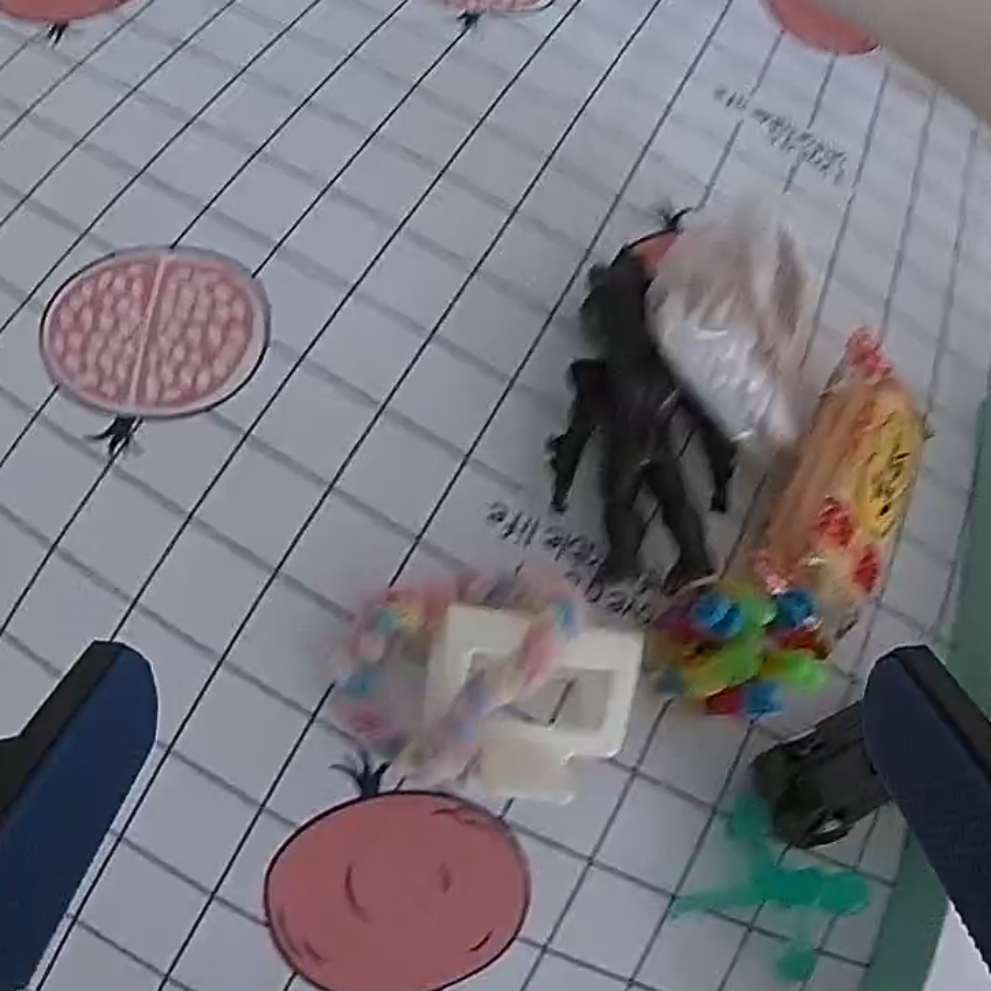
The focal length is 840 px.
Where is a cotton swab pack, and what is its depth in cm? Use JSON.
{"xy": [734, 321], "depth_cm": 22.2}
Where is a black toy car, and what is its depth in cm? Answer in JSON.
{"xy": [816, 779], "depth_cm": 20.8}
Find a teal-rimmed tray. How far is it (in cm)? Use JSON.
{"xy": [980, 526], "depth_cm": 27.3}
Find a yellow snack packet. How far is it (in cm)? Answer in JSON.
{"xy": [844, 506], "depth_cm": 23.4}
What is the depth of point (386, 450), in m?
0.243
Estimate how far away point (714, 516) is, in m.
0.260
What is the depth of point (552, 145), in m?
0.302
